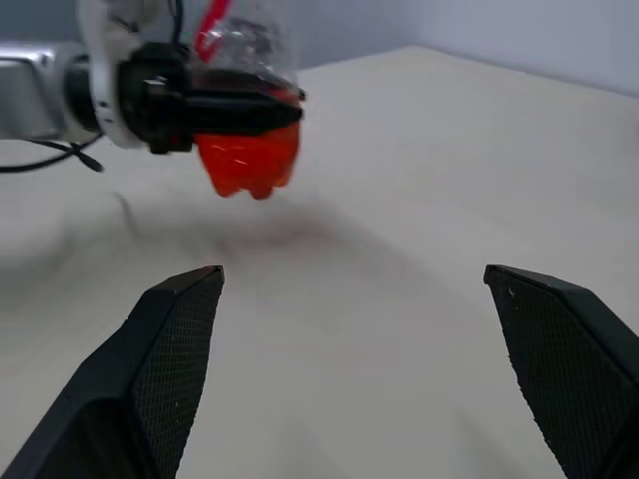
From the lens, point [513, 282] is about 9.1 centimeters away.
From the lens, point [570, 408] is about 7.0 centimeters away.
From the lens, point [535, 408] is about 8.0 centimeters away.
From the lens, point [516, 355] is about 8.9 centimeters away.
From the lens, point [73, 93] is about 25.1 centimeters away.
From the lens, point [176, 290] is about 7.8 centimeters away.
